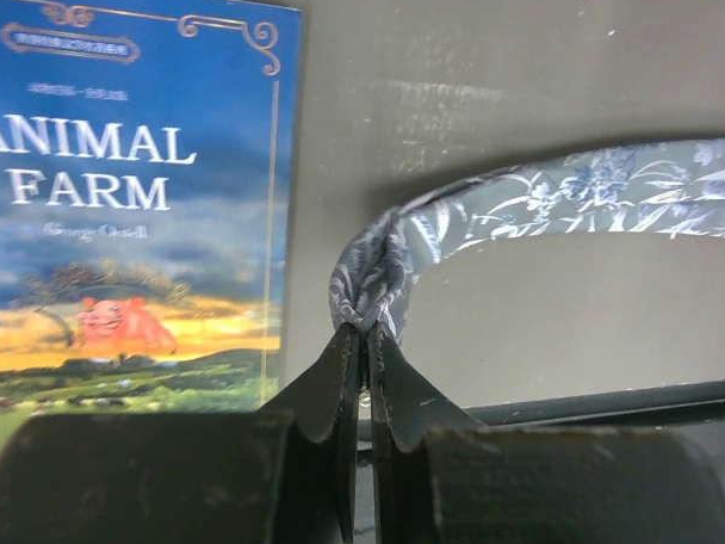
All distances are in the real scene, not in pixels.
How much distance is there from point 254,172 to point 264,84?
0.033 metres

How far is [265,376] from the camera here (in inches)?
9.10

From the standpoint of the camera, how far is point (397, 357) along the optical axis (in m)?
0.111

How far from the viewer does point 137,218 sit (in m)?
0.182

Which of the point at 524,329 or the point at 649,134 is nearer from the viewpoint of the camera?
the point at 649,134

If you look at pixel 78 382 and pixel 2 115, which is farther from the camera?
pixel 78 382

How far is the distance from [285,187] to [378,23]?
0.073 metres

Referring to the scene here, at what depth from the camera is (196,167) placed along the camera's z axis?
177 mm

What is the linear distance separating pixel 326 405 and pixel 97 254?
0.478ft

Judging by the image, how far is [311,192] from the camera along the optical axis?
203 millimetres

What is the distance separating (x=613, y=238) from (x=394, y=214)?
0.135m

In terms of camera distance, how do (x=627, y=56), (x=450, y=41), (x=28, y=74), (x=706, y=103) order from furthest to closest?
(x=706, y=103)
(x=627, y=56)
(x=450, y=41)
(x=28, y=74)

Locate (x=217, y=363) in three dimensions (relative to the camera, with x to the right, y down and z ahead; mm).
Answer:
(-69, 43, 221)

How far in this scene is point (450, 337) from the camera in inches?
10.25

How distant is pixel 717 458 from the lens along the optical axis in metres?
0.387

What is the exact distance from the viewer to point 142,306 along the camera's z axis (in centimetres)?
19.9

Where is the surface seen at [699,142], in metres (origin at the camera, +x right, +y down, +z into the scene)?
(0.166, -0.064, 0.227)
